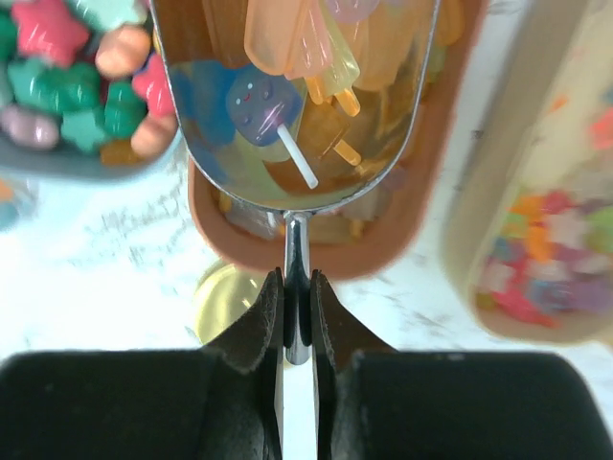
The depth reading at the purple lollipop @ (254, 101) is eleven centimetres.
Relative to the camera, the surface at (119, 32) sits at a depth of fourteen centimetres.
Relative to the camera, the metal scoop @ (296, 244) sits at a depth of twelve centimetres.
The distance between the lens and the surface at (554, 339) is twenty centimetres.
